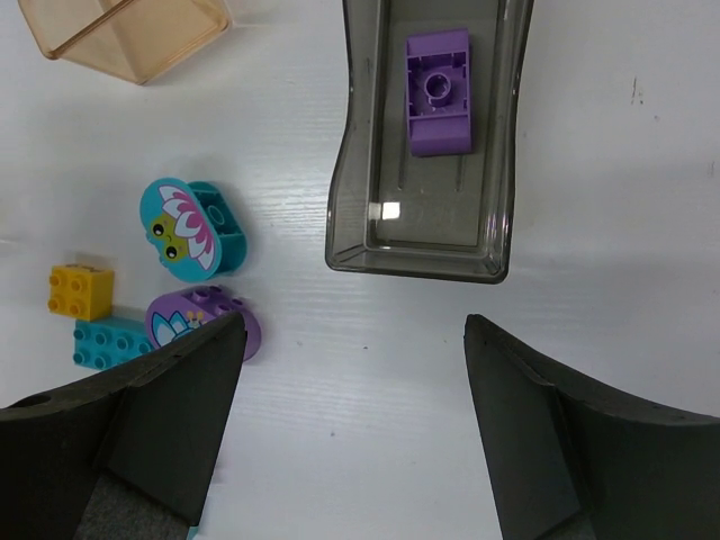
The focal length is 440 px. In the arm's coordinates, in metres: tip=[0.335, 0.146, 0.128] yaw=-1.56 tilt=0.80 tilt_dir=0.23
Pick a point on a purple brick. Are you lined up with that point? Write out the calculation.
Purple brick: at (439, 55)
Where the gripper would land if lowered vertically: (404, 281)
Error right in the picture ≈ 0.021 m
Error up in the picture ≈ 0.116 m
Picture right, in the arm's axes = (cos(yaw), sin(yaw)) = (cos(-1.56), sin(-1.56)) = (0.011, -1.000)
Picture up, in the arm's axes = (-sin(yaw), cos(yaw)) = (1.000, 0.011)
Move = error right × picture right + error up × picture up = 0.021 × (0.011, -1.000) + 0.116 × (1.000, 0.011) = (0.116, -0.020) m
Target = tip + move = (0.335, 0.146) + (0.116, -0.020) = (0.451, 0.126) m
Distance to move = √(0.116² + (-0.020)²) = 0.118 m
Lined up (within 0.02 m)? 0.118 ≥ 0.02, so no
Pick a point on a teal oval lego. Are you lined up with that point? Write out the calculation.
Teal oval lego: at (196, 235)
Where the gripper would land if lowered vertically: (404, 281)
Error right in the picture ≈ -0.113 m
Error up in the picture ≈ 0.027 m
Picture right, in the arm's axes = (cos(yaw), sin(yaw)) = (cos(-1.56), sin(-1.56)) = (0.011, -1.000)
Picture up, in the arm's axes = (-sin(yaw), cos(yaw)) = (1.000, 0.011)
Move = error right × picture right + error up × picture up = -0.113 × (0.011, -1.000) + 0.027 × (1.000, 0.011) = (0.026, 0.113) m
Target = tip + move = (0.335, 0.146) + (0.026, 0.113) = (0.361, 0.259) m
Distance to move = √(0.026² + 0.113²) = 0.116 m
Lined up (within 0.02 m)? 0.116 ≥ 0.02, so no
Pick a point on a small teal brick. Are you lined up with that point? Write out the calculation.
Small teal brick: at (108, 342)
Where the gripper would land if lowered vertically: (404, 281)
Error right in the picture ≈ -0.186 m
Error up in the picture ≈ -0.041 m
Picture right, in the arm's axes = (cos(yaw), sin(yaw)) = (cos(-1.56), sin(-1.56)) = (0.011, -1.000)
Picture up, in the arm's axes = (-sin(yaw), cos(yaw)) = (1.000, 0.011)
Move = error right × picture right + error up × picture up = -0.186 × (0.011, -1.000) + (-0.041) × (1.000, 0.011) = (-0.043, 0.186) m
Target = tip + move = (0.335, 0.146) + (-0.043, 0.186) = (0.292, 0.332) m
Distance to move = √((-0.043)² + 0.186²) = 0.191 m
Lined up (within 0.02 m)? 0.191 ≥ 0.02, so no
